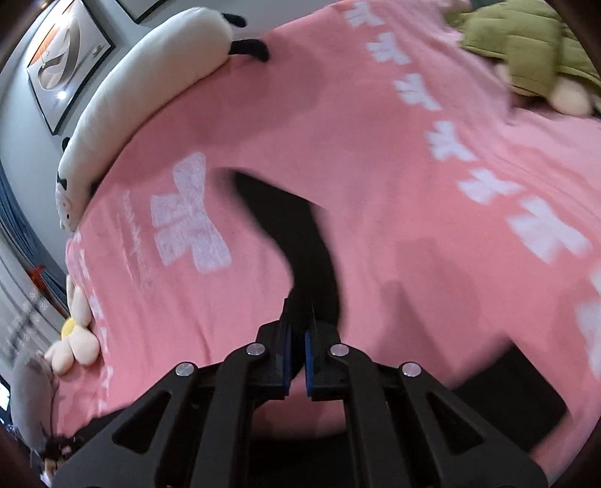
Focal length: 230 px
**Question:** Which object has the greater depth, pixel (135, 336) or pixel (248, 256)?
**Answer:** Pixel (135, 336)

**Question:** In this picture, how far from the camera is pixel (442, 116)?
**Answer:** 345 millimeters

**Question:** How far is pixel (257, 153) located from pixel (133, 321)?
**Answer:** 533 millimeters

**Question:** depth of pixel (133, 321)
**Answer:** 489 millimeters

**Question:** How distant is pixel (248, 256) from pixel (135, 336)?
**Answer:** 413 millimeters

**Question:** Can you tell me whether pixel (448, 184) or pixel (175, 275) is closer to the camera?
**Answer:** Pixel (448, 184)

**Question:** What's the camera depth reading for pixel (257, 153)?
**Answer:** 424 millimeters

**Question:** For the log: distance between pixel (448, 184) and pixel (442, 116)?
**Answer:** 173 millimeters

